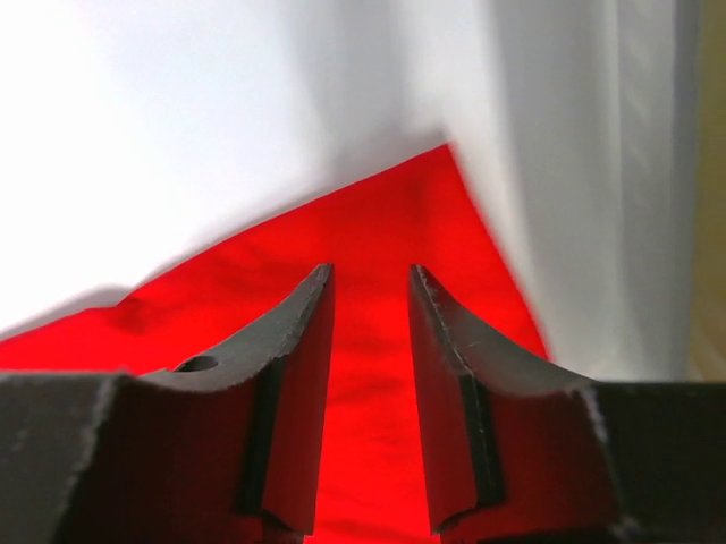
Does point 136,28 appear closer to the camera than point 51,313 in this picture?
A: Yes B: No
A
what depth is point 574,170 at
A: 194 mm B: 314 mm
A
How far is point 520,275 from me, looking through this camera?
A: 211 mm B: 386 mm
A
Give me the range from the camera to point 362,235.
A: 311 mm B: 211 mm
B
